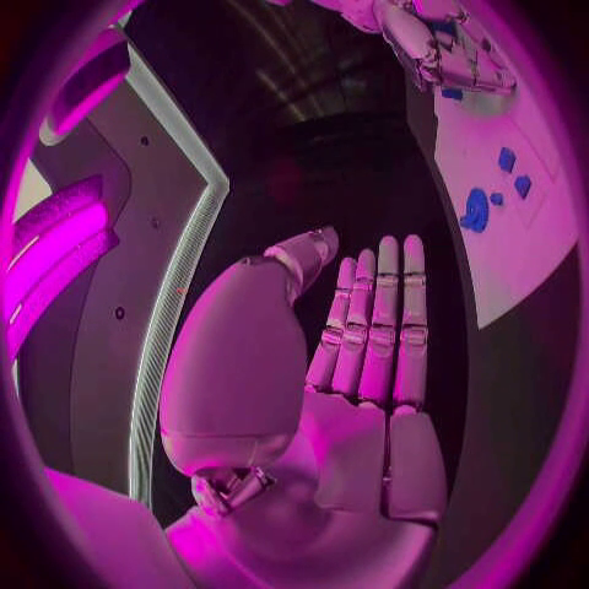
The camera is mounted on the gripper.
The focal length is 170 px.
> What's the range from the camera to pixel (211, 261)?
1.39m.
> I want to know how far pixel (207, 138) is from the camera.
1.36m.
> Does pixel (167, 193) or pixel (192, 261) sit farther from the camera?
Pixel (192, 261).
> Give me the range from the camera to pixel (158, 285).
1.22m.
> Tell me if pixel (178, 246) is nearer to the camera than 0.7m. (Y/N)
N.
